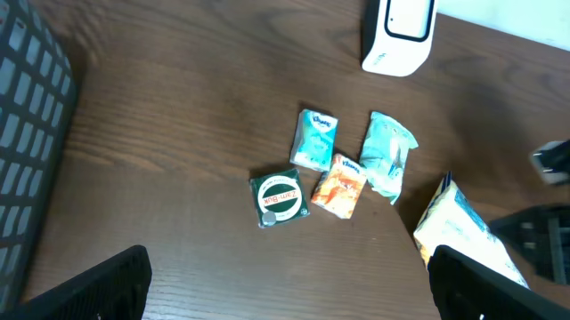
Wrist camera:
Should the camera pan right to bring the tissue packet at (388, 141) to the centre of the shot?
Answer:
yes
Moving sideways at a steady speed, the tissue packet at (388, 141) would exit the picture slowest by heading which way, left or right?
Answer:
left
